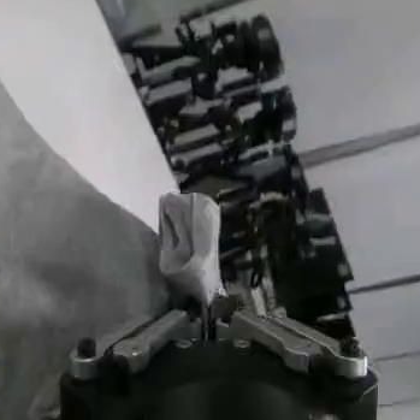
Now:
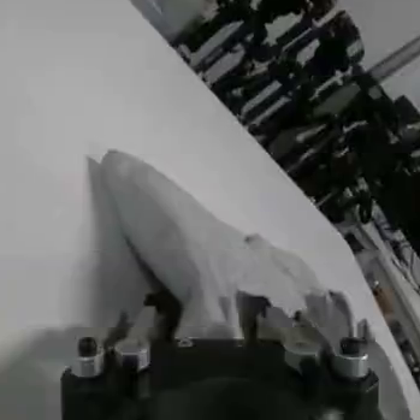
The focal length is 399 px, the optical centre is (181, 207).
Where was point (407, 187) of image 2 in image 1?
[299, 268]
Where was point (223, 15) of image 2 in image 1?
[184, 47]
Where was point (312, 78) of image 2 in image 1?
[246, 138]
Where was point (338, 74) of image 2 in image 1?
[270, 143]
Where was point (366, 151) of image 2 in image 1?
[273, 221]
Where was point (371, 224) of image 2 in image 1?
[259, 290]
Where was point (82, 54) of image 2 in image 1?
out of view
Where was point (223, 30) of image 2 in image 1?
[179, 60]
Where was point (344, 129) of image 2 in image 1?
[261, 195]
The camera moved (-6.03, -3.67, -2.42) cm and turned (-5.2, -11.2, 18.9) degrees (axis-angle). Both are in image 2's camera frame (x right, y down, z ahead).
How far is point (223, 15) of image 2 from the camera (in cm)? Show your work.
Same point in image 1: (184, 47)
Lens distortion: small
Without the rotation = (184, 47) rotated by (5.2, 11.2, -18.9) degrees = (202, -3)
Shift in x = 202 - 223 = -21 px
Pixels from centre = 202 - 181 = 21 px
Depth = (focal length * move right - pixels from centre * move ahead) / shift = (399 * (-6.03) - 21 * (-2.42)) / (-21) = (-2405.97 - (-50.82)) / (-21) = -2355.15 / (-21) = 112.2 cm
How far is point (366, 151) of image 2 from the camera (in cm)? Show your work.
Same point in image 1: (273, 221)
Lens distortion: small
Without the rotation = (273, 221) rotated by (5.2, 11.2, -18.9) degrees = (353, 139)
Shift in x = 353 - 366 = -13 px
Pixels from centre = 353 - 181 = 172 px
Depth = (focal length * move right - pixels from centre * move ahead) / shift = (399 * (-6.03) - 172 * (-2.42)) / (-13) = (-2405.97 - (-416.24)) / (-13) = -1989.73 / (-13) = 153.1 cm
